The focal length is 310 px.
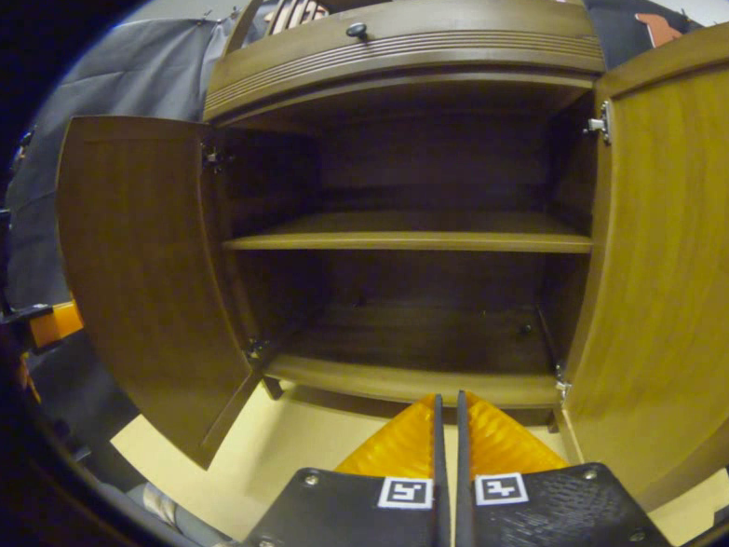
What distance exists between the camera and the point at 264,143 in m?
0.503

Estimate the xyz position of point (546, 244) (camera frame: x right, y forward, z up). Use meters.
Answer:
(0.197, 0.282, 0.037)

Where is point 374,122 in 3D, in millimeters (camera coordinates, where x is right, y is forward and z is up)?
(3, 588, 375)

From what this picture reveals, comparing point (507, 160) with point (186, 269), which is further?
point (507, 160)

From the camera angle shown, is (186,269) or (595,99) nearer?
(595,99)

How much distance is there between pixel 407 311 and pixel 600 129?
0.614 metres

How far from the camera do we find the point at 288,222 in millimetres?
595

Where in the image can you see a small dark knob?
[357, 30]

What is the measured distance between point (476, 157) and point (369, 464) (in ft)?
2.042

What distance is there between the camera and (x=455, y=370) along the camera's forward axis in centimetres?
48.7

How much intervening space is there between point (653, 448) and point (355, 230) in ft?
1.494

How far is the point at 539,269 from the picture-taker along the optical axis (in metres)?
0.601

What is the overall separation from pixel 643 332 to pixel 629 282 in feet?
0.185

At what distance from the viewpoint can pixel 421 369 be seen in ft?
1.652

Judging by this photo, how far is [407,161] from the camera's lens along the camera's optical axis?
602 mm

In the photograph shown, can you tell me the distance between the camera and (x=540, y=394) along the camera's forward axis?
1.231ft

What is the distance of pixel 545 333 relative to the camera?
532 mm

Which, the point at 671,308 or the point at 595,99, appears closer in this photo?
the point at 671,308
